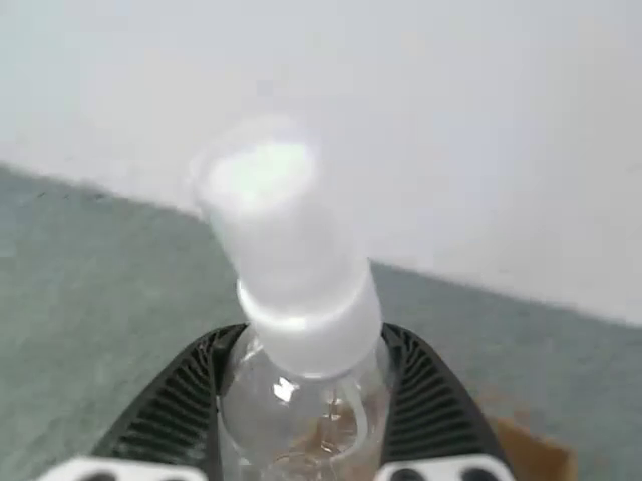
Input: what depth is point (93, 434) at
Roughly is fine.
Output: Approx. 12 inches
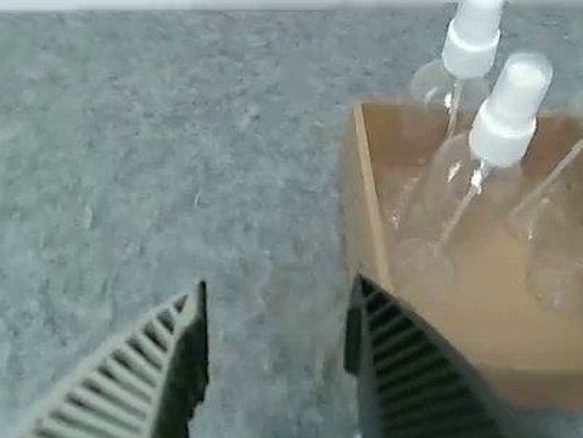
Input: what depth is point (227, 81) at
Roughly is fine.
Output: Approx. 19 inches
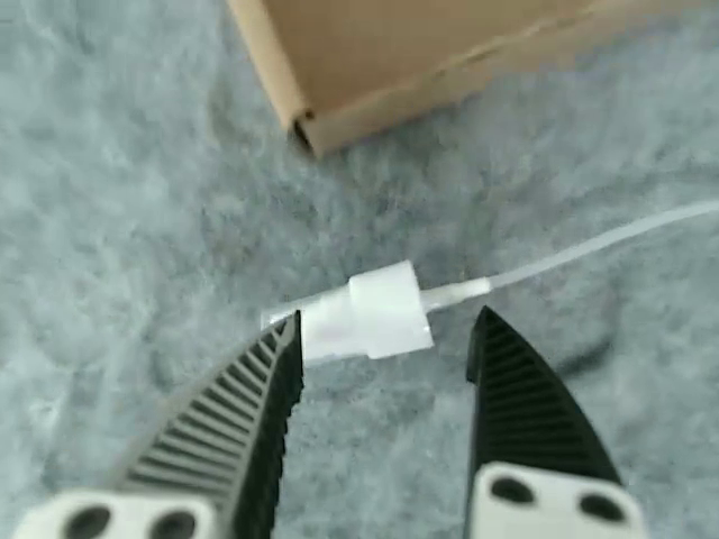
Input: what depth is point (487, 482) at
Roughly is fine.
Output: Approx. 3 inches
